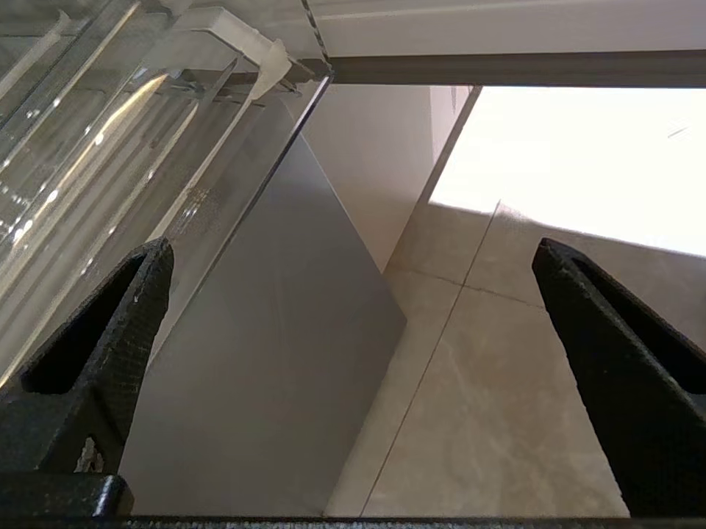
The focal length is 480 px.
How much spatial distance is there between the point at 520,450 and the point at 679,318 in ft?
1.397

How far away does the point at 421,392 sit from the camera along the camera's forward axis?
3.546 ft

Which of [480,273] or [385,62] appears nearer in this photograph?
[385,62]

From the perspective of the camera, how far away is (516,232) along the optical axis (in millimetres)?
1209

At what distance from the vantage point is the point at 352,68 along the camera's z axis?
1.521 ft

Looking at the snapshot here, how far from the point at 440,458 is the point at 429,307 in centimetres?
34.5

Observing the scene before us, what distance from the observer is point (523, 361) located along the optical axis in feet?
3.462

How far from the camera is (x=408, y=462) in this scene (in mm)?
1014

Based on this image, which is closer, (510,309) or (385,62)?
(385,62)

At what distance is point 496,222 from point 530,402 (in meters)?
0.454

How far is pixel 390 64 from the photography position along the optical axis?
0.437 m

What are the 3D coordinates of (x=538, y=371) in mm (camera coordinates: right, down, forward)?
(393, 228, 1038)

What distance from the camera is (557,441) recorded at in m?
0.966

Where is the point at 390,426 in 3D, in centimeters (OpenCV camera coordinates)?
(8.2, 36.1, 106.2)

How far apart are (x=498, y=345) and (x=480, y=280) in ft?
0.552

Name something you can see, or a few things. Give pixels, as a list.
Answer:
- fridge drawer [28,184]

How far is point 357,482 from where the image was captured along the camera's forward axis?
102.1cm
